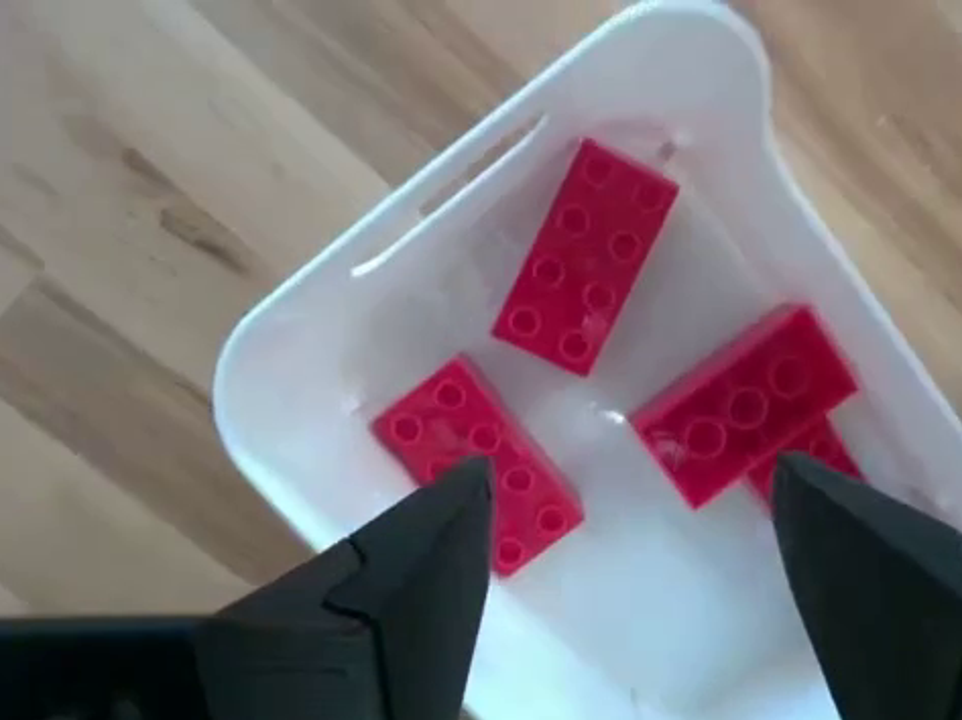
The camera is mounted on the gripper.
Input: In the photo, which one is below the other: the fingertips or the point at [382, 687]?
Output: the point at [382, 687]
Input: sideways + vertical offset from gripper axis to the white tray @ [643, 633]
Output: right: 1.3 cm / down: 11.4 cm
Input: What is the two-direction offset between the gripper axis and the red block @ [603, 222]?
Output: left: 0.3 cm / up: 2.8 cm
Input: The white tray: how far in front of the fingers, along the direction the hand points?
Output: approx. 9.0 cm
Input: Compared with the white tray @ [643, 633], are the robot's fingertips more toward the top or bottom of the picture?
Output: top
